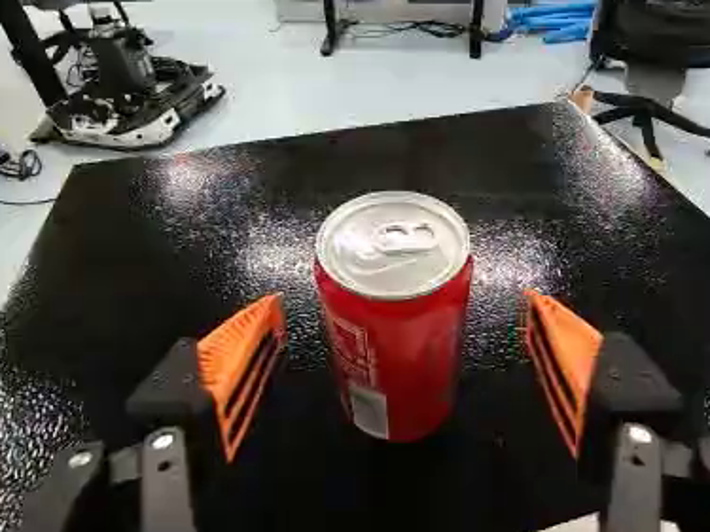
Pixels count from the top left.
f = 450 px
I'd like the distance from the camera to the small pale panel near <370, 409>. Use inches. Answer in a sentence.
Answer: The depth of the small pale panel near <370, 409> is 7.6 in.
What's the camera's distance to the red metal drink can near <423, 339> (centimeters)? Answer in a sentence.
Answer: The red metal drink can near <423, 339> is at a depth of 15.9 cm.
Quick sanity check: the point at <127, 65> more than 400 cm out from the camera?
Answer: no
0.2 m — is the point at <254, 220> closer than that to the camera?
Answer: no
